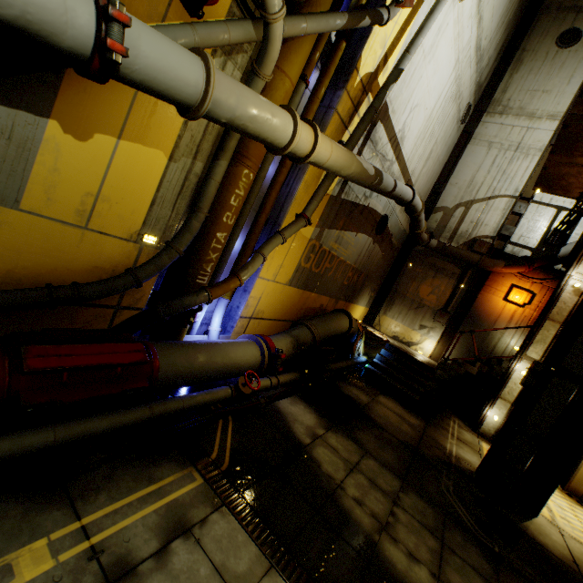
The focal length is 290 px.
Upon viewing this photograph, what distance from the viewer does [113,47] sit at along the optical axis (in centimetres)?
208

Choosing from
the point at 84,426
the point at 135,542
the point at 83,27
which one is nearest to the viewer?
the point at 83,27

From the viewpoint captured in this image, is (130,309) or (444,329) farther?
(444,329)

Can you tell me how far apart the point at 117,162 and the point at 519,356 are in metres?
12.1

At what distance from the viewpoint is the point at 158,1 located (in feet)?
10.8

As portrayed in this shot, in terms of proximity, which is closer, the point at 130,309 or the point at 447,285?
the point at 130,309

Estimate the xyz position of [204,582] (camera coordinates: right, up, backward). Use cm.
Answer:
(-74, -248, -248)

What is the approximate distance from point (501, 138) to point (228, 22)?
14.3 m

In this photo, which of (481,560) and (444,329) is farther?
(444,329)

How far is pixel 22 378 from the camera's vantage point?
2773 mm

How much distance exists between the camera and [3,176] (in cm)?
295

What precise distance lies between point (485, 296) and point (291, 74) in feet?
39.5

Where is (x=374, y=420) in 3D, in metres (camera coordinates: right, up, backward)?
(2.06, -3.19, -7.20)

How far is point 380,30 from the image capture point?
629 centimetres

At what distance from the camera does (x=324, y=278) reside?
9484 mm

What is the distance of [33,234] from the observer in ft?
10.9

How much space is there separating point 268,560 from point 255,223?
17.3 ft

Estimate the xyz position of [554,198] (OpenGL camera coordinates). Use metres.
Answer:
(10.64, 3.78, -11.80)

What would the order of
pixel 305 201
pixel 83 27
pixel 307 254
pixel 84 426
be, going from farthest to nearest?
pixel 307 254 → pixel 305 201 → pixel 84 426 → pixel 83 27

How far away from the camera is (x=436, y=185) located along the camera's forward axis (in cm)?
1391

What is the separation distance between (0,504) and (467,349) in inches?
566

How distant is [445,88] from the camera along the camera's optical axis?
10.2m

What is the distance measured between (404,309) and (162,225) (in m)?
12.4
